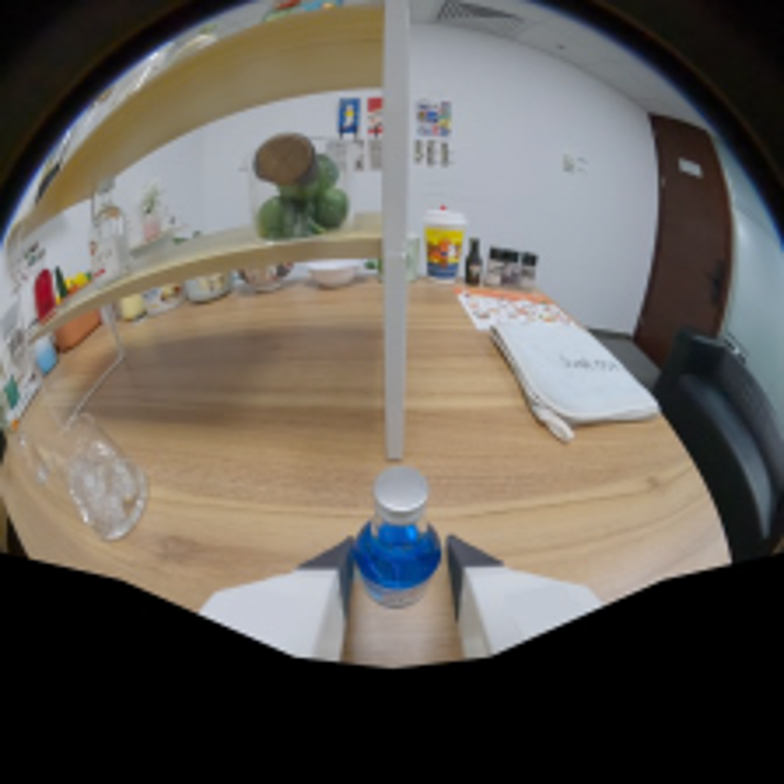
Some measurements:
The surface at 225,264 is 0.154 metres above the tabletop.
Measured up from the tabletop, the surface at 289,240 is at 0.162 metres.
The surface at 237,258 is 0.157 metres above the tabletop.
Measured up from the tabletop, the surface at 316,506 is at 0.000 metres.
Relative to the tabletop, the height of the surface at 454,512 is 0.000 metres.
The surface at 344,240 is 0.160 metres above the tabletop.
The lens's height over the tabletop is 0.184 metres.
